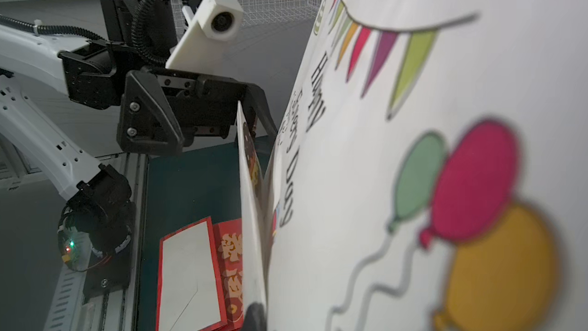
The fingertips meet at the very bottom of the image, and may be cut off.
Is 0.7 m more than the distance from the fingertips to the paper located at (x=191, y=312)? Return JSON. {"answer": true}
